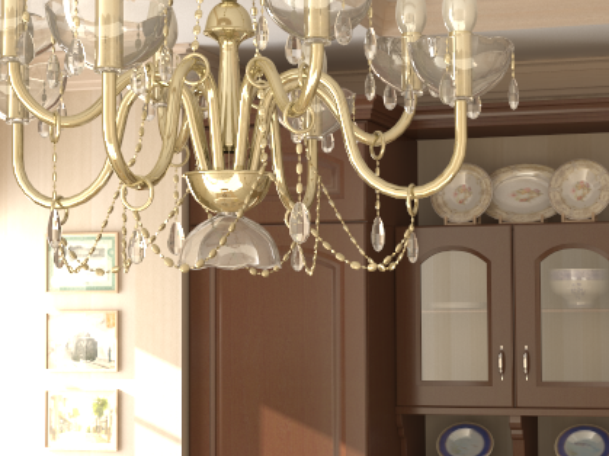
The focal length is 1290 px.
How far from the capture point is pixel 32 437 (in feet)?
14.4

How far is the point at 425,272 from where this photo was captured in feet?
14.0

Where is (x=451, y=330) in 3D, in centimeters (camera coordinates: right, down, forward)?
(49, 34, 424)

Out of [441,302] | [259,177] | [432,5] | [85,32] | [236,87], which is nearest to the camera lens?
[85,32]

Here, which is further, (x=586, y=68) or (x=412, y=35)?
(x=586, y=68)

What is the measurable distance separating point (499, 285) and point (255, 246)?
9.95ft

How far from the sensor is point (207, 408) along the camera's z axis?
420 centimetres

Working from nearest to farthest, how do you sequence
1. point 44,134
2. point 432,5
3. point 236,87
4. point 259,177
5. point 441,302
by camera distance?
1. point 259,177
2. point 236,87
3. point 44,134
4. point 432,5
5. point 441,302

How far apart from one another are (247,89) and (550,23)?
2.82 meters

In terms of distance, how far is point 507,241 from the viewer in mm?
4174

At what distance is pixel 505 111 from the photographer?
4181 millimetres

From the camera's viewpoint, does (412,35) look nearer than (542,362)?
Yes

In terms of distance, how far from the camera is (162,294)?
13.9ft

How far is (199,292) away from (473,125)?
104 cm

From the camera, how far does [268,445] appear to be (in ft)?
13.5

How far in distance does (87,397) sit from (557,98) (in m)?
1.88

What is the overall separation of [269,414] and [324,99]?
291cm

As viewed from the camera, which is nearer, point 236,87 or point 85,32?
point 85,32

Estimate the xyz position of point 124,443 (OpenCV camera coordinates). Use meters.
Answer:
(-0.58, 0.70, 4.26)

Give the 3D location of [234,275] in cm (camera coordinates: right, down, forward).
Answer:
(-22, 15, 419)

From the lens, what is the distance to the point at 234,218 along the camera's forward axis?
1.25 meters

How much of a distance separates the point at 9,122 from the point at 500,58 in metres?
0.51

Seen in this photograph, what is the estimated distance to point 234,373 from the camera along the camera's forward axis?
13.7 feet
